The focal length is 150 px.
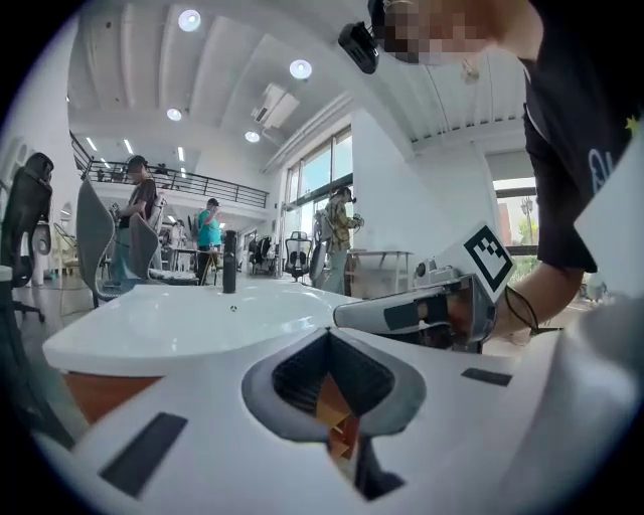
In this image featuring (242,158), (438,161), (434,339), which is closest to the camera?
(434,339)

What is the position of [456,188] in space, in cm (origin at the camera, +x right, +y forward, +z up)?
(184.5, 162.4, 90.6)

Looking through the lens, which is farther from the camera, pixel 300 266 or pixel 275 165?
pixel 275 165

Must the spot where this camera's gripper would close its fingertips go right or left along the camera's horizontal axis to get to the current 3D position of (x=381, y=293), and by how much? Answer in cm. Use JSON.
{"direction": "right", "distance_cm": 89.8}

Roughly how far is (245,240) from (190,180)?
333.8cm

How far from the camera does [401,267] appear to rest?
1.917 metres

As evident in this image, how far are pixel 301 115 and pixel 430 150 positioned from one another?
4.117 metres

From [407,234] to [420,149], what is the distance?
4.593 feet

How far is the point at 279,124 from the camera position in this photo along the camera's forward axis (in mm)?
3931

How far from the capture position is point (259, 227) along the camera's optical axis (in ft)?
20.662

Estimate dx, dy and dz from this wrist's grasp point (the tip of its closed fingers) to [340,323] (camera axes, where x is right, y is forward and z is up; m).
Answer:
(0.008, 0.024, -0.012)

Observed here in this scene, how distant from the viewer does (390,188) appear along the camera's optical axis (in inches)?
92.52

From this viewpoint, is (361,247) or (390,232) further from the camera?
(361,247)

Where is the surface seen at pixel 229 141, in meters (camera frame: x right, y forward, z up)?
(-3.721, 4.625, 4.447)

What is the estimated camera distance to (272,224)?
547.0cm

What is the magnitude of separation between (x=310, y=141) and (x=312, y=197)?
6.174 ft

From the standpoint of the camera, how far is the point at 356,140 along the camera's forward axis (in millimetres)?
2869

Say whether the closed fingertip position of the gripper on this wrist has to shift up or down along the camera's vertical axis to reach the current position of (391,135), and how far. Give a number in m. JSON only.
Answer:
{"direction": "up", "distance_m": 1.653}

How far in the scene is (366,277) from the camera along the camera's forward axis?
7.991 ft

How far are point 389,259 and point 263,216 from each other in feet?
17.461

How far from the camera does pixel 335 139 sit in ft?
12.590

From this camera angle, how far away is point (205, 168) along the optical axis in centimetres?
436.7

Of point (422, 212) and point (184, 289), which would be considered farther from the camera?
point (422, 212)

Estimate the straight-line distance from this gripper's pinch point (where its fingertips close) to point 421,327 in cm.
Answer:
8.0

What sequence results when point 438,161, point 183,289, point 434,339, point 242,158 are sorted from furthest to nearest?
point 242,158 → point 438,161 → point 183,289 → point 434,339

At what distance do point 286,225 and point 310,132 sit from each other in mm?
3055

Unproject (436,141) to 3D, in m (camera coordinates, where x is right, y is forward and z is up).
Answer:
(1.703, 1.672, 1.706)
